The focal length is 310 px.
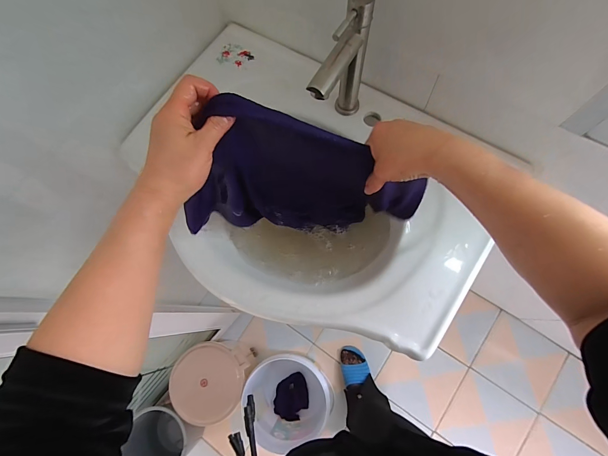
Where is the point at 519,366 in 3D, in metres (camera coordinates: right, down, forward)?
(0.697, 0.449, 0.989)

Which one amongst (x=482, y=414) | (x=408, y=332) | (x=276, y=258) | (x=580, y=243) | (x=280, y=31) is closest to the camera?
(x=580, y=243)

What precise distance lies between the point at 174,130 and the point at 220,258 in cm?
26.3

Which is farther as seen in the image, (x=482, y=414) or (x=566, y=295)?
(x=482, y=414)

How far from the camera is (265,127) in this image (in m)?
0.32

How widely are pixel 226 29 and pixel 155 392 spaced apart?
1.09 meters

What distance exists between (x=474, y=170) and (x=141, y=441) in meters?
1.32

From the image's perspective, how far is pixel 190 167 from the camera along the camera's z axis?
0.893ft

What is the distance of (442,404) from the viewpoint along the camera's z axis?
1065 millimetres

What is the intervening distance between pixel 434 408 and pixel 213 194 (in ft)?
3.63

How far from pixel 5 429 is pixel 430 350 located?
41.2 cm

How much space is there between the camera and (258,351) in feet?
3.80

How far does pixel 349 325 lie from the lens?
16.59 inches

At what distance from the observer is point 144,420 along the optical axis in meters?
1.07

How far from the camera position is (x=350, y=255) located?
0.49 meters

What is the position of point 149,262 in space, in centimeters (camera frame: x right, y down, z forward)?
(-13.1, 2.9, 26.0)

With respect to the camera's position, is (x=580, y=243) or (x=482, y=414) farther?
(x=482, y=414)

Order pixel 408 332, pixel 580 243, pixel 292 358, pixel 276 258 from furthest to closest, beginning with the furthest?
pixel 292 358 → pixel 276 258 → pixel 408 332 → pixel 580 243

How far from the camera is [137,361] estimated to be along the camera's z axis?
0.26 metres

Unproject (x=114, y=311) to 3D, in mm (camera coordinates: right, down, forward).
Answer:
(-144, 63, 233)

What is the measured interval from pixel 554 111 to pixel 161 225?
461 millimetres

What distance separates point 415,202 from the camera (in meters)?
0.44

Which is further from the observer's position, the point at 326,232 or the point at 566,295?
the point at 326,232
